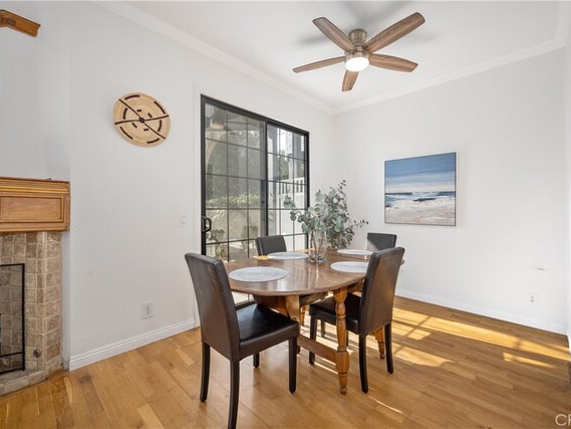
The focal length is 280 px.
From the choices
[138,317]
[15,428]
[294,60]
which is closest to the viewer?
[15,428]

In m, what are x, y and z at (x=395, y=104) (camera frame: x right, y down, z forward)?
(1.48, -1.46, 3.61)

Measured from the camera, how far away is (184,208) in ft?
8.79

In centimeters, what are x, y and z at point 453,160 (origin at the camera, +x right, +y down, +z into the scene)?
(193, -62, 308)

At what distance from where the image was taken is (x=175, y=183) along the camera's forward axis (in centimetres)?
262

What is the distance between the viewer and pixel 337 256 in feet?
8.11

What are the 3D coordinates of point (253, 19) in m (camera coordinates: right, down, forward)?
(-0.26, -1.65, 2.35)

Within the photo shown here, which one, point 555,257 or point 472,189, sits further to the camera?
point 472,189

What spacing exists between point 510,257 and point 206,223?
317 cm

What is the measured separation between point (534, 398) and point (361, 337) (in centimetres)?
111

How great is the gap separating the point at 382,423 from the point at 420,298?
2.25m

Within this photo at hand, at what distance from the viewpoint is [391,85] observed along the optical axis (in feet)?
11.3

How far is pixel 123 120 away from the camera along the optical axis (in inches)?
90.1

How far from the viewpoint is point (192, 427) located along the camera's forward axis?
4.94ft

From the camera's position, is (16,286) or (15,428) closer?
(15,428)

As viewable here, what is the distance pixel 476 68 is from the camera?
2928mm

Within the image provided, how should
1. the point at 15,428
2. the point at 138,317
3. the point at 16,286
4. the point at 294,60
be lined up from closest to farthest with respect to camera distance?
the point at 15,428, the point at 16,286, the point at 138,317, the point at 294,60

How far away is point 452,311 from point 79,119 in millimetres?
3940

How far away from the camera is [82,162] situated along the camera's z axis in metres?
2.12

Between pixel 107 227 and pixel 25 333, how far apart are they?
86 cm

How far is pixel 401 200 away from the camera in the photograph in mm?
3512

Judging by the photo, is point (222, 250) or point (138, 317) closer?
point (138, 317)

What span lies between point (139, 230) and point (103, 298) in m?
0.58
